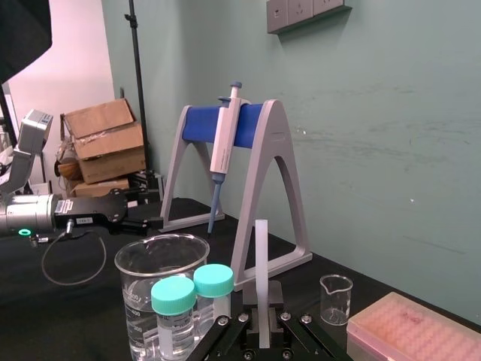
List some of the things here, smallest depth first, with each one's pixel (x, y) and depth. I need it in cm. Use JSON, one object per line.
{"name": "small glass beaker", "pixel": [141, 264], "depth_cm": 33.1}
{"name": "small glass beaker", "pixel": [335, 289], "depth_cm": 37.4}
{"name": "blue and gray pipette stand", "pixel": [264, 129], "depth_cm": 41.4}
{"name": "white pipette", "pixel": [229, 111], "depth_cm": 45.8}
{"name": "gray wall socket", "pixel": [276, 10], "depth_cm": 81.5}
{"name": "brown cardboard box", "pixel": [83, 189], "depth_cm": 166.0}
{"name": "brown cardboard box", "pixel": [107, 140], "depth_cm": 170.5}

